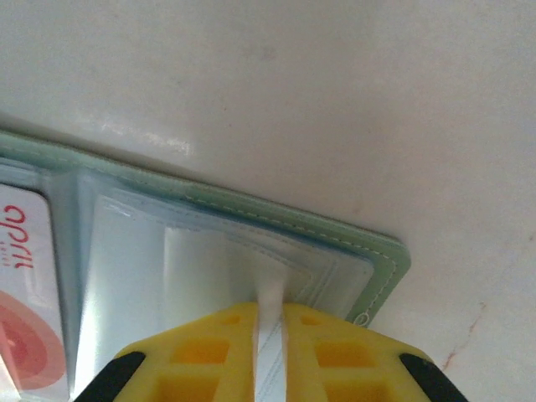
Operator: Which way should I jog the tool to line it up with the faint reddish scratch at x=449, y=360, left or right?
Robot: Right.
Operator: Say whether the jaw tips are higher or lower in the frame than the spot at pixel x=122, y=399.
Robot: Higher.
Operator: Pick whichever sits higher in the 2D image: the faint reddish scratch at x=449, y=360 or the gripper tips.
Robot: The gripper tips.
